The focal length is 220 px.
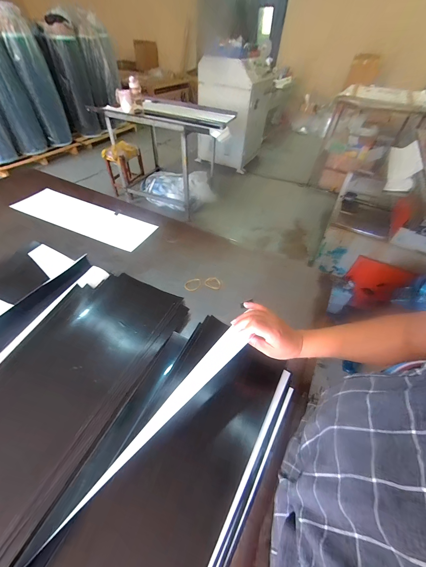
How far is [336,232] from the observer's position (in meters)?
1.27

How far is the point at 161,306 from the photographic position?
24.85 inches

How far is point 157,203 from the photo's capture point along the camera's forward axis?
212.6cm

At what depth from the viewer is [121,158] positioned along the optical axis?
6.357 feet

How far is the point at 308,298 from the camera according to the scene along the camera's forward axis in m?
0.69

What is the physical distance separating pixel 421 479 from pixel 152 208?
2.38 meters

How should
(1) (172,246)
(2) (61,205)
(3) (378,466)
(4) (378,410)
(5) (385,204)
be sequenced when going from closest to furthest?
(3) (378,466)
(4) (378,410)
(1) (172,246)
(2) (61,205)
(5) (385,204)

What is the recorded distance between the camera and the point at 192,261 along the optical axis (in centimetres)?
75.0

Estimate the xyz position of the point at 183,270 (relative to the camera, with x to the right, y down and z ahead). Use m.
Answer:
(-0.097, -0.044, 0.731)

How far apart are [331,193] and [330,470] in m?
2.55

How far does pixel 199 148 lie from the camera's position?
2483 mm

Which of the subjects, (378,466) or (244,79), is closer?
(378,466)

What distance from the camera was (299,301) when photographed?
701 mm

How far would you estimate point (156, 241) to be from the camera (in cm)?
77.5

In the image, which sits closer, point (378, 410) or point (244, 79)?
point (378, 410)

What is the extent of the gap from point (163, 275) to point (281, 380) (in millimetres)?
442

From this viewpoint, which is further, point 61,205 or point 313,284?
point 61,205

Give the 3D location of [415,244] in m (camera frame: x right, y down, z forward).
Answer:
(0.971, -0.189, 1.065)

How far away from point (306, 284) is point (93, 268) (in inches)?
25.34

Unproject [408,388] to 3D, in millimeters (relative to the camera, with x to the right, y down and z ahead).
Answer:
(178, 96, 202)

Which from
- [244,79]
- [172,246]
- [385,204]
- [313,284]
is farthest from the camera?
[244,79]

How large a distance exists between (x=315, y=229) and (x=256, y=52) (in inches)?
58.21

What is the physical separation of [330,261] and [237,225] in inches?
41.46
